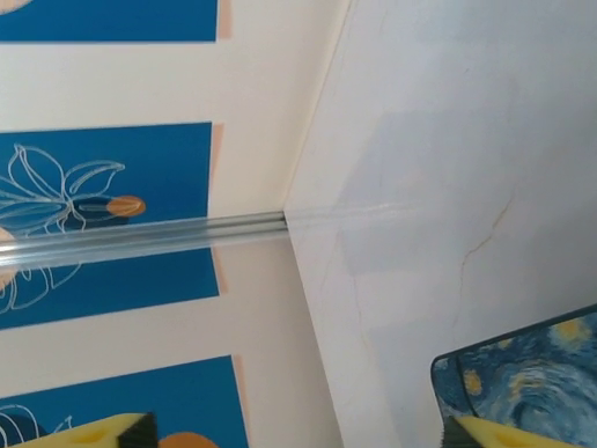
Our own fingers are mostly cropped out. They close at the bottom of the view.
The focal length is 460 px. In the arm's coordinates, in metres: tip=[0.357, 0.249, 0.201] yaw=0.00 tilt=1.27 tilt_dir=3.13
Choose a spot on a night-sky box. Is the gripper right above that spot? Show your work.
Night-sky box: pixel (574, 368)
Going straight down, the gripper lands: right of the image
Gap right in the image ≈ -0.031 m
Gap up in the image ≈ -0.030 m
Image right, in the arm's axes = (cos(yaw), sin(yaw)) = (cos(0.00), sin(0.00)) = (1.000, 0.000)
Image up, in the arm's axes = (-sin(yaw), cos(yaw)) = (0.000, 1.000)
Move = gap right × image right + gap up × image up = -0.031 × (1.000, 0.000) + (-0.030) × (0.000, 1.000) = (-0.031, -0.030) m
Goal = tip + move = (0.357, 0.249) + (-0.031, -0.030) = (0.326, 0.219) m
Distance to move = √((-0.031)² + (-0.030)²) = 0.043 m
Lined up (within 0.02 m)? 0.043 ≥ 0.02, so no
